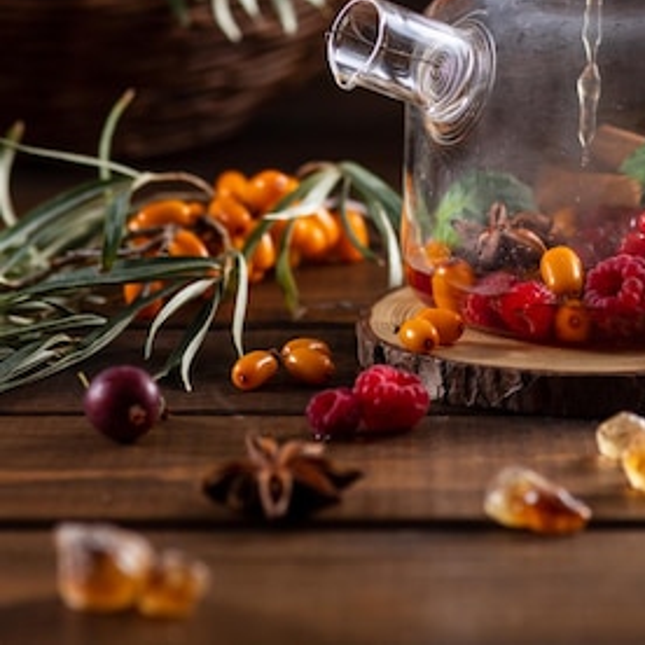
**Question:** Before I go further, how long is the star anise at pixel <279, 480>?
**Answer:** 39mm

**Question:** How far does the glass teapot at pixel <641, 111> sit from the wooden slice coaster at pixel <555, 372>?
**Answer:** 79mm

